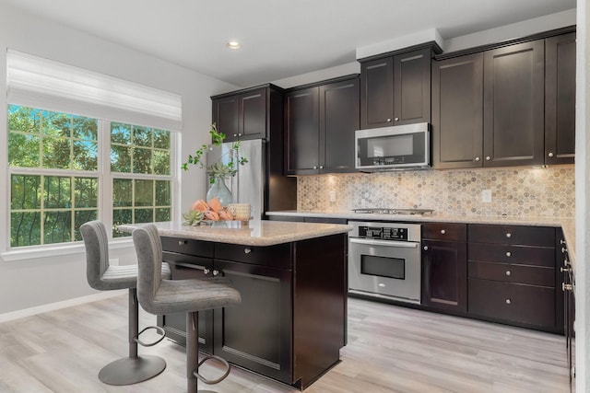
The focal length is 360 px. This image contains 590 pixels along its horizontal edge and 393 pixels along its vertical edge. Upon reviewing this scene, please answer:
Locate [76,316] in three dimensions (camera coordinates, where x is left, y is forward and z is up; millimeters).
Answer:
(1957, 3232, -1076)

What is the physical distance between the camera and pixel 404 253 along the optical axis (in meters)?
3.43

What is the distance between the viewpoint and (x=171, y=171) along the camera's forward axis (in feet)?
15.2

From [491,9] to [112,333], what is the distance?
4190mm

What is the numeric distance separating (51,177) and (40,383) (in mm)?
2116

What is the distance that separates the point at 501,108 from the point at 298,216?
7.49 feet

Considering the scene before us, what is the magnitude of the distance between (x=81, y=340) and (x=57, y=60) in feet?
8.57

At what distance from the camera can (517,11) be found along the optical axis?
3.21m

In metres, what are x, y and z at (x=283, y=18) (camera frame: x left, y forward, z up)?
(0.11, 3.35, 1.65)

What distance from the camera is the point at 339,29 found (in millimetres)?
3562

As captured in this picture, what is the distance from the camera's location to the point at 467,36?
12.1ft

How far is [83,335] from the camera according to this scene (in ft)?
9.15

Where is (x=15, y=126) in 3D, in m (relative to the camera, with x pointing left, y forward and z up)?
(2.54, 3.27, 0.64)

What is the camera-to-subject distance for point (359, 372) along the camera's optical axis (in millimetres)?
2207

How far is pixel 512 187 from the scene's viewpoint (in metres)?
3.46

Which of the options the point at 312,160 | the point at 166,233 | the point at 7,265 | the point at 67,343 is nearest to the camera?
the point at 166,233

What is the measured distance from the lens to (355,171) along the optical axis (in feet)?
13.6

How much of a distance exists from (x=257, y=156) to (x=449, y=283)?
2574mm

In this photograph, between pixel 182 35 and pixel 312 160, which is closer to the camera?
pixel 182 35

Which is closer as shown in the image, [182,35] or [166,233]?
[166,233]

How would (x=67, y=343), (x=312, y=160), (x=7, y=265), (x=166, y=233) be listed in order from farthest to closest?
(x=312, y=160)
(x=7, y=265)
(x=67, y=343)
(x=166, y=233)

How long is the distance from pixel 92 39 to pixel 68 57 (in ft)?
1.13
